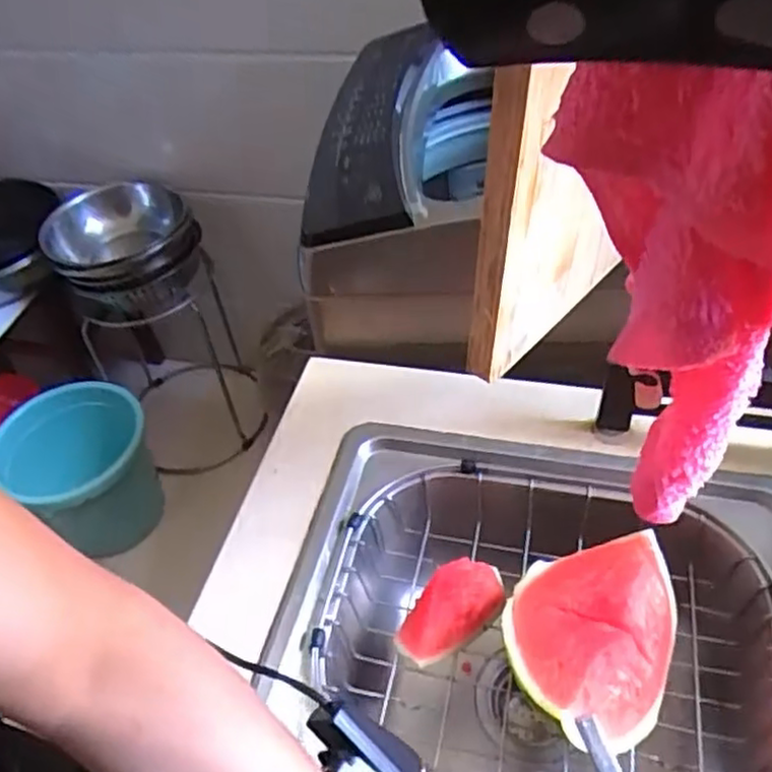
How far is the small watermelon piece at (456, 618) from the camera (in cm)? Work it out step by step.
Edge pixels: (485, 563), (420, 666)
Actual span ≈ 10.3 cm
Apparent span = √((485 − 420)² + (666 − 563)²) = 122 px
Focal length ≈ 700 px
Distance = focal length × actual span ÷ apparent span = 700 × 10.3 ÷ 122 = 59.1 cm
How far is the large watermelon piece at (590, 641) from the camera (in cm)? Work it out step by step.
Edge pixels: (617, 538), (617, 755)
Actual span ≈ 16.5 cm
Apparent span = 755 − 538 = 217 px
Distance = focal length × actual span ÷ apparent span = 700 × 16.5 ÷ 217 = 53.2 cm
